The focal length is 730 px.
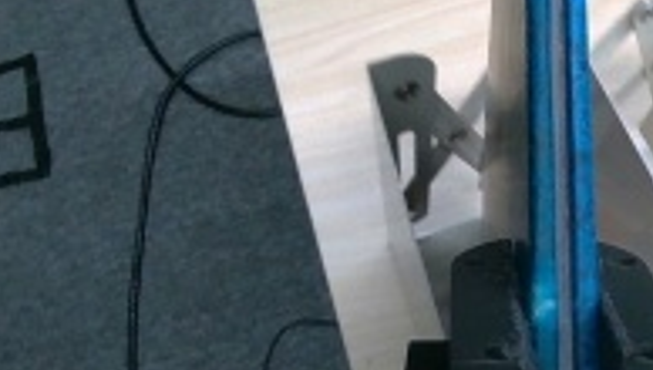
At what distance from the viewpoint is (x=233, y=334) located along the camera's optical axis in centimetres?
104.9

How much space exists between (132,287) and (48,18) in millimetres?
477

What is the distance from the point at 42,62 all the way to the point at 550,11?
49.53 inches

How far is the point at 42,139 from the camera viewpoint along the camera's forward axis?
3.949 ft

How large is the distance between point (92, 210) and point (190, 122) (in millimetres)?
190

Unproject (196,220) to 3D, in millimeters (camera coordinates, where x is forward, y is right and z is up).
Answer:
(1124, -182, -54)

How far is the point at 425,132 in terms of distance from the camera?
295mm

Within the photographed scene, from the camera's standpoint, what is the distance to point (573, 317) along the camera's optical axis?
81 millimetres

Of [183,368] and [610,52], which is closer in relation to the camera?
[610,52]

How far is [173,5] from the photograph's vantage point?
1.277m

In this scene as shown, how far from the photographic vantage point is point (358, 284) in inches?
15.32

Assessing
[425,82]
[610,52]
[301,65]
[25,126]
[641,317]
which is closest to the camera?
[641,317]

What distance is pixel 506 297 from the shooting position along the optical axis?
0.295 ft

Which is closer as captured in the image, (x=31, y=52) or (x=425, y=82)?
(x=425, y=82)

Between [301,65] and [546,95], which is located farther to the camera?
[301,65]

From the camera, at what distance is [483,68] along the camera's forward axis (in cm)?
43.3

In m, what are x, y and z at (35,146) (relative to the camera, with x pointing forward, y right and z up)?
(1.200, -0.420, 0.053)

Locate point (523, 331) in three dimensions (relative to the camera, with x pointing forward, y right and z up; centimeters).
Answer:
(8.3, 2.3, -1.7)

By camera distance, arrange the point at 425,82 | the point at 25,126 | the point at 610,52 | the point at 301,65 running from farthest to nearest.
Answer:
the point at 25,126 > the point at 301,65 > the point at 610,52 > the point at 425,82

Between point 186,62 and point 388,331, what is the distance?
92.6 cm

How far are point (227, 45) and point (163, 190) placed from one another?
0.259 metres

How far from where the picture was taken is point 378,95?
0.252 metres
